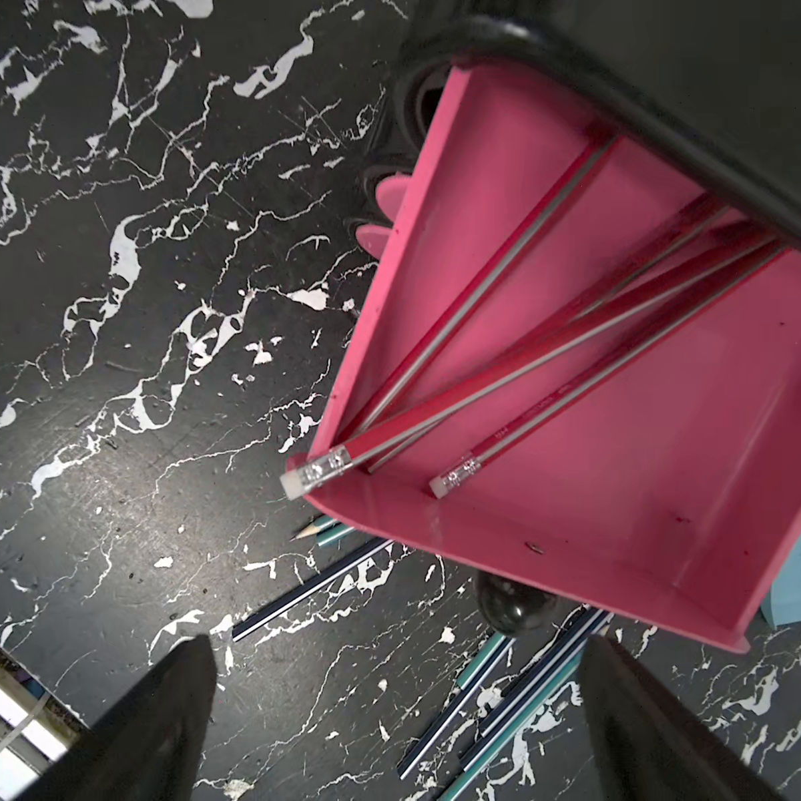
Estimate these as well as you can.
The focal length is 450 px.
In the wrist view, the vertical jog that puts the tool tip in line with the pinkish-red pencil at x=692, y=302 is 47 millimeters up.
The gripper's remaining advance to be level with the pinkish-red pencil at x=692, y=302 is 98 millimeters.
Laterally, the pinkish-red pencil at x=692, y=302 lies away from the gripper tips by 104 millimeters to the right.
